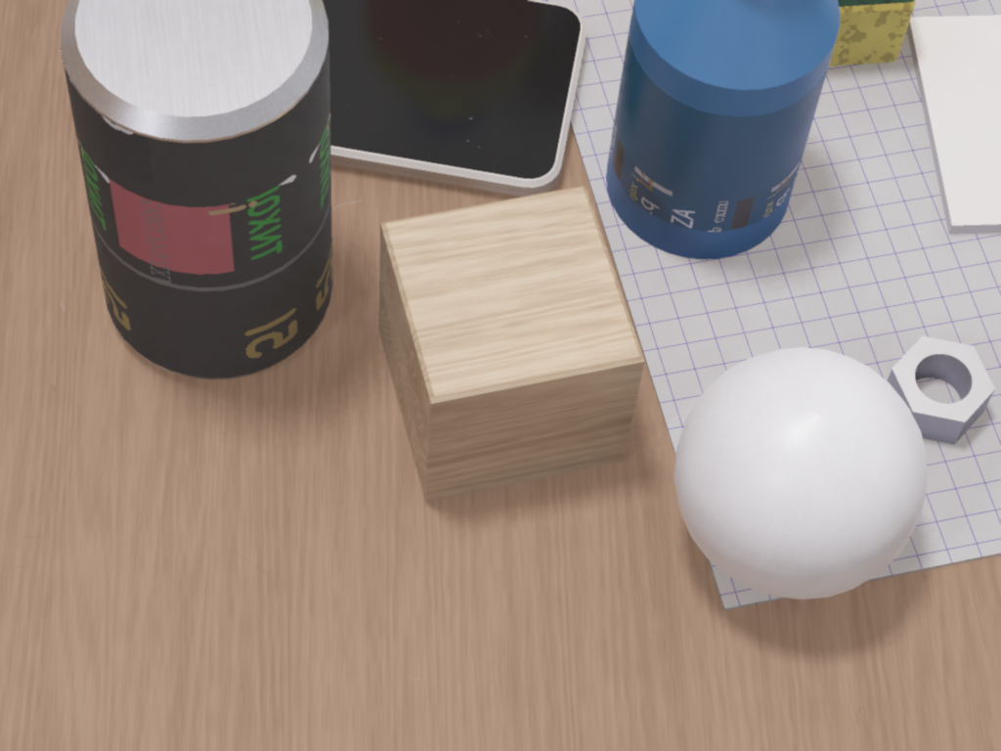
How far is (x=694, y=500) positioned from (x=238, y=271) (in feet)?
0.439

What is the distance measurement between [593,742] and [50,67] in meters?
0.272

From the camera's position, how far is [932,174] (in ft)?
2.279

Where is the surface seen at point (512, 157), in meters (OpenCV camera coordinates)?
(0.004, -0.065, 0.679)

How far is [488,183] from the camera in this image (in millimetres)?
677

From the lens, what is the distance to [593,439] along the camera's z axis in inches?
24.46

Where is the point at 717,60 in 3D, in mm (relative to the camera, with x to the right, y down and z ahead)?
(58, -84, 600)

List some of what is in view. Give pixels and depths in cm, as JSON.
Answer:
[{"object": "nut", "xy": [951, 371], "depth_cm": 65.1}, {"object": "block", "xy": [507, 341], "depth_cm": 59.0}]

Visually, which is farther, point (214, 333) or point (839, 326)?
point (839, 326)

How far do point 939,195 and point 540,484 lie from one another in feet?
0.527

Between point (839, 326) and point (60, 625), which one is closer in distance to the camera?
point (60, 625)

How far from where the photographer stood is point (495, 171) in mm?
676

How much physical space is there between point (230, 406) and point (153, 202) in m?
0.091

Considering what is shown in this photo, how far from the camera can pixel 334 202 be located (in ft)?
2.226

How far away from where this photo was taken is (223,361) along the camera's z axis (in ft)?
2.074

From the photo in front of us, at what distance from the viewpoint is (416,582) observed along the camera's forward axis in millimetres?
617

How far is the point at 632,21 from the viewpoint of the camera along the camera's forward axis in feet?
2.036
